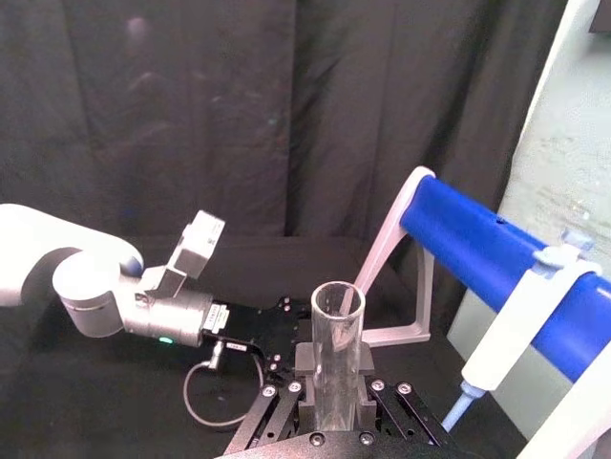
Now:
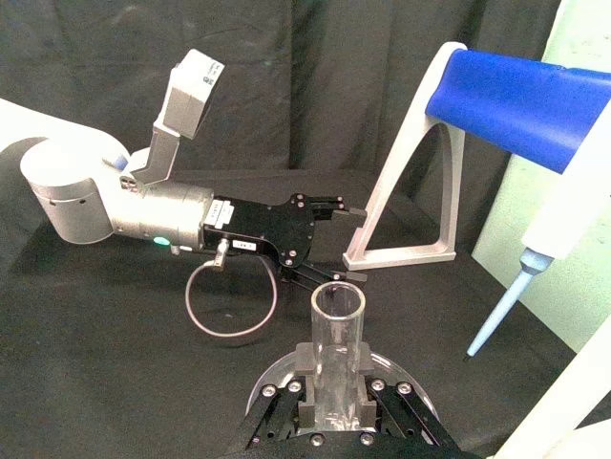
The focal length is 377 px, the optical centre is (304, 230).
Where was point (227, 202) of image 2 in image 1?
[224, 306]
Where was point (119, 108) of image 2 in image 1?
[132, 181]
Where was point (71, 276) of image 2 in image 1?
[82, 354]
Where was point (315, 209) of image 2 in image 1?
[300, 312]
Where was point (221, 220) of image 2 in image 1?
[217, 325]
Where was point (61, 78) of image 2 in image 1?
[82, 156]
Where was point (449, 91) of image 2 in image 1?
[417, 212]
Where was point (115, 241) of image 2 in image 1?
hidden
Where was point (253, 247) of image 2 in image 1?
[243, 348]
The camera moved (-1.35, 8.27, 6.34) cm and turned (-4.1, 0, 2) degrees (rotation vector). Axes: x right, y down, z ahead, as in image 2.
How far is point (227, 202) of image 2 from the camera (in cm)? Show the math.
Match in image 1: (224, 306)
Lens distortion: small
With the camera's turn undone = (224, 306) rotated by (4.1, 0, -2) degrees = (227, 281)
Shift in y = 281 - 202 = 79 px
Pixels from centre = 281 - 230 = 51 px
Depth = (focal length · move down - pixels from centre · move ahead) / shift = (377 · 8.27 - 51 · 6.34) / 79 = (3117.79 - 323.34) / 79 = 2794.45 / 79 = 35.4 cm
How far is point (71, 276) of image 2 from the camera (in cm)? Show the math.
Match in image 1: (82, 354)
Lens distortion: small
With the camera's turn undone = (82, 354) rotated by (4.1, 0, -2) degrees = (91, 332)
Shift in y = 332 - 276 = 56 px
Pixels from centre = 332 - 230 = 102 px
Depth = (focal length · move down - pixels from centre · move ahead) / shift = (377 · 8.27 - 102 · 6.34) / 56 = (3117.79 - 646.68) / 56 = 2471.11 / 56 = 44.1 cm
